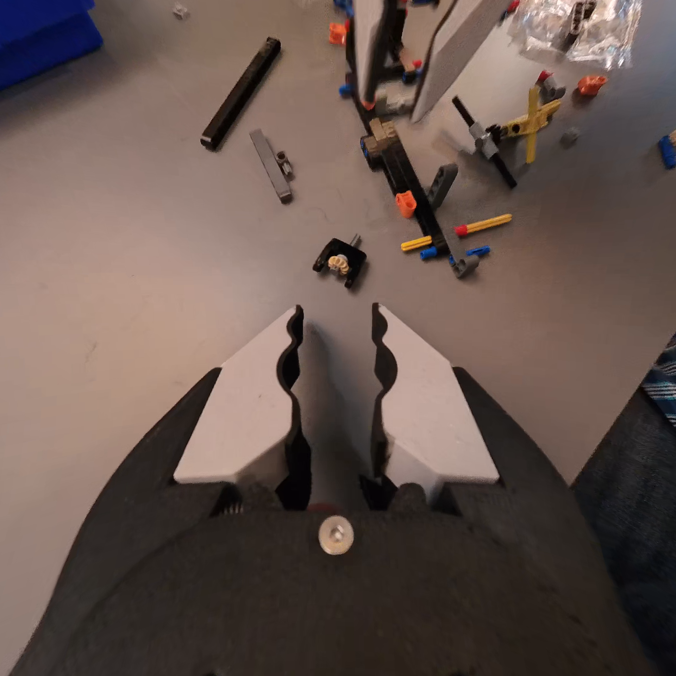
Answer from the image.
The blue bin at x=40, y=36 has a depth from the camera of 182mm.
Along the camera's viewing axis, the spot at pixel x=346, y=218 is 180mm out.
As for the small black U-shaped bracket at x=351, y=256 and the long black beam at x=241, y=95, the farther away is the long black beam.
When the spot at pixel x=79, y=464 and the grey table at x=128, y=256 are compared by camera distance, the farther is the grey table at x=128, y=256.
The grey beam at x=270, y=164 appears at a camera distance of 180mm.
